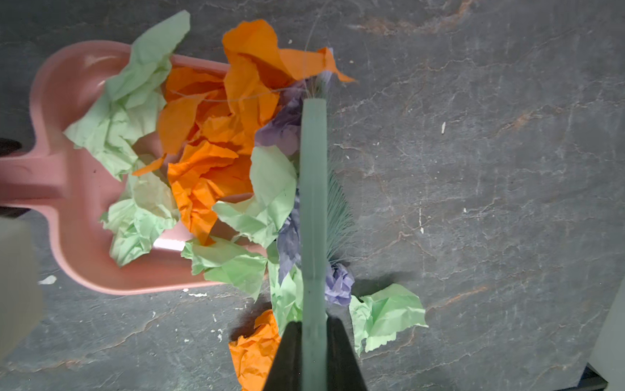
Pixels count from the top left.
Distance of the point at (176,330) from camera < 30 centimeters? Return a boolean.

true

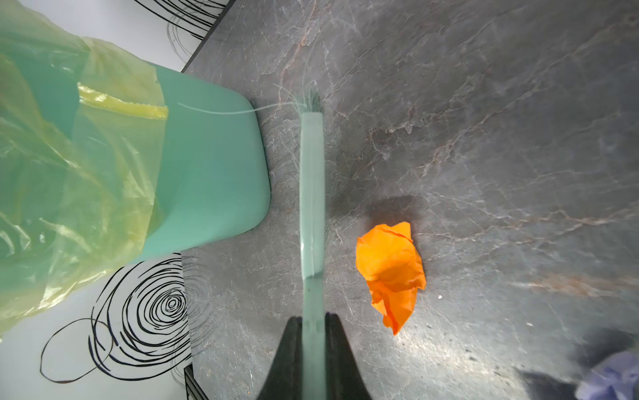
Distance of the point at (358,190) from camera < 16 centimeters? Return a boolean.

false

